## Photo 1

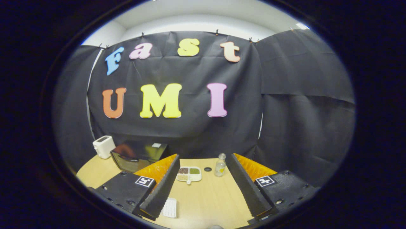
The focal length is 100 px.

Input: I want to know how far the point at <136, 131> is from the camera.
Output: 0.742 metres
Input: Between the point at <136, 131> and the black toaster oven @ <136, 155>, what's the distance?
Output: 0.417 metres
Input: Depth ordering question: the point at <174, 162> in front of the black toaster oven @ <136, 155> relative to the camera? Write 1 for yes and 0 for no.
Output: 1
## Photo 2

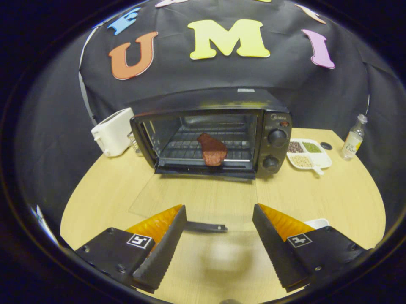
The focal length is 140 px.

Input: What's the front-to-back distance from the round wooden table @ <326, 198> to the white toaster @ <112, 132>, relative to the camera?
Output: 0.262 metres
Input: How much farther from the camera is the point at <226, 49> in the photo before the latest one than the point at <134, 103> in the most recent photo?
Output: 0.142 metres
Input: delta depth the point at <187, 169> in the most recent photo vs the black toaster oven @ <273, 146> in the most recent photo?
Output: 0.114 metres
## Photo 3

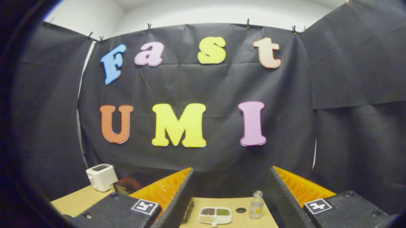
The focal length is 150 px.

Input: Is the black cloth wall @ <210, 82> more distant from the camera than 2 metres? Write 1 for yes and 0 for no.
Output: 0
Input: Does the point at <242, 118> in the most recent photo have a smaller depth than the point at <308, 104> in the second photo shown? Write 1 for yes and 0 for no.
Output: 0
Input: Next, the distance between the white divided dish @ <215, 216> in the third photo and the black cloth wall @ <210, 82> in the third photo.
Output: 0.902 metres
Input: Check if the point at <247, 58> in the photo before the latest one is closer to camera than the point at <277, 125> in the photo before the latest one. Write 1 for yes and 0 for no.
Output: 0
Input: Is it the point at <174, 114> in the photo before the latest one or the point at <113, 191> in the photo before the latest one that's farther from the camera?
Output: The point at <113, 191> in the photo before the latest one
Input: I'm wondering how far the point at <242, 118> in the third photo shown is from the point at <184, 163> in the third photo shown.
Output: 0.502 metres
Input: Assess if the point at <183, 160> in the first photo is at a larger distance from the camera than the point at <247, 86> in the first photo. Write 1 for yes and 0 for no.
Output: 0
